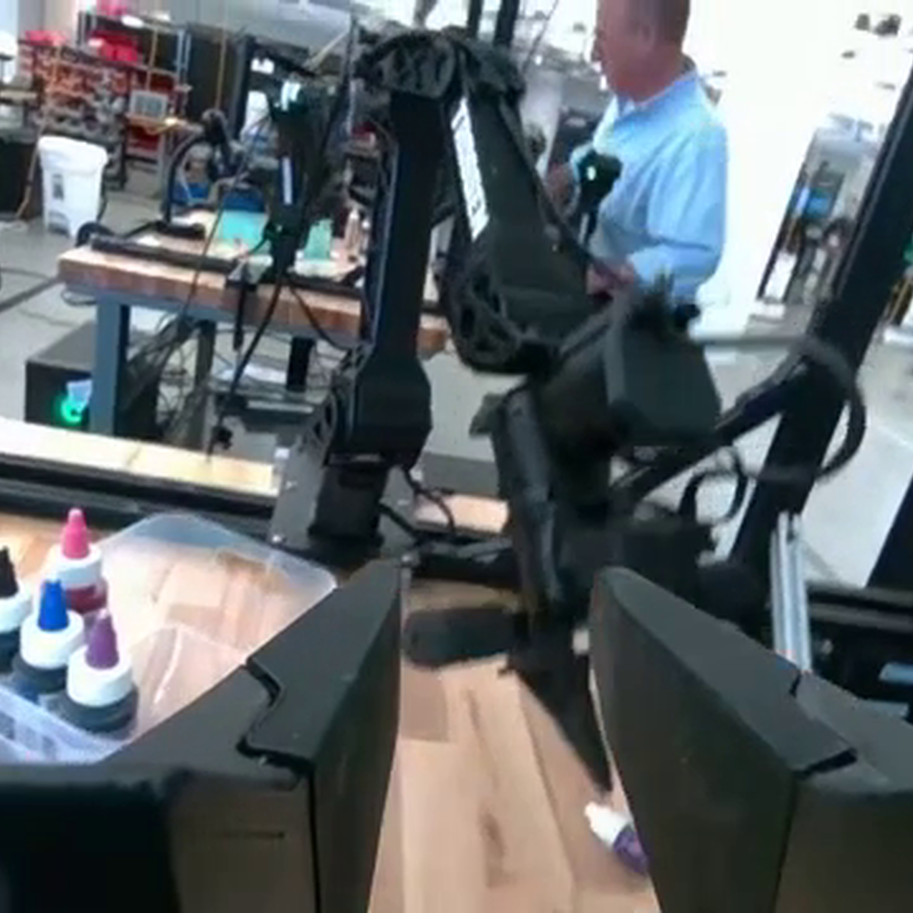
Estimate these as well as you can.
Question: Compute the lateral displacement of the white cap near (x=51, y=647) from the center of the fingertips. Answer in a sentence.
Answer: The sideways correction needed to align the end effector with the white cap near (x=51, y=647) is 19.1 centimeters to the left.

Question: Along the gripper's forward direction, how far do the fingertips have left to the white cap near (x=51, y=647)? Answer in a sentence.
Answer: The forward distance from the fingertips along the gripper's pointing direction to the white cap near (x=51, y=647) is 23.4 centimeters.

